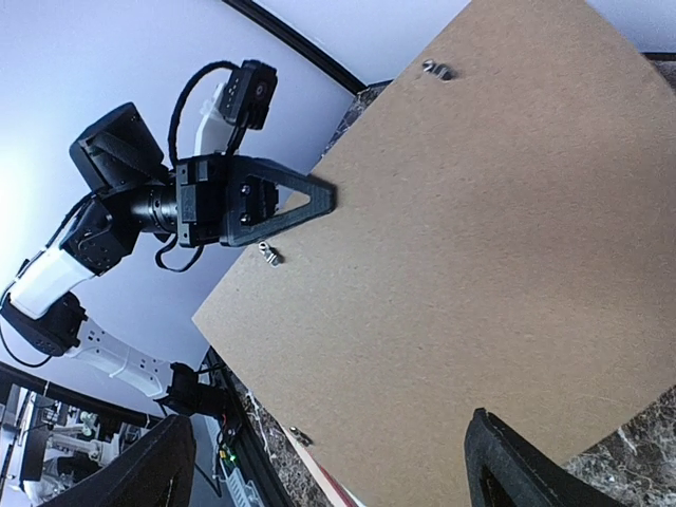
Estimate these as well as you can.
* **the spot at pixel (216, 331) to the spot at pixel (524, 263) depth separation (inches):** 4
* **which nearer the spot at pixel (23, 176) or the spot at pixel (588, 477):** spot at pixel (588, 477)
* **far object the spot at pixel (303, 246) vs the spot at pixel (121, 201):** spot at pixel (121, 201)
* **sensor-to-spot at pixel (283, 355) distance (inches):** 11
